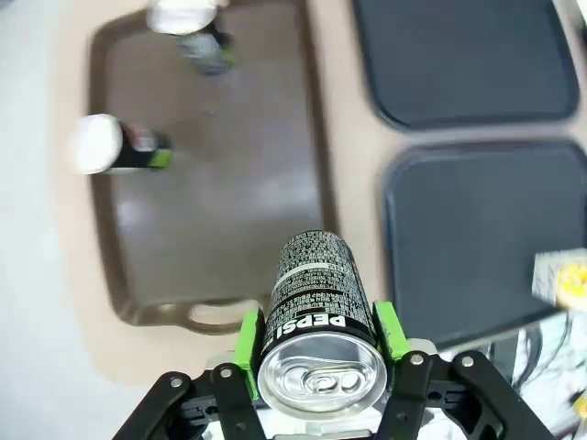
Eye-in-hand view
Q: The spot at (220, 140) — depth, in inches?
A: approx. 14 in
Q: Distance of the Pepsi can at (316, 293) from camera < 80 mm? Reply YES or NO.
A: NO
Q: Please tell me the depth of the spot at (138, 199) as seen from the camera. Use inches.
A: approx. 14 in
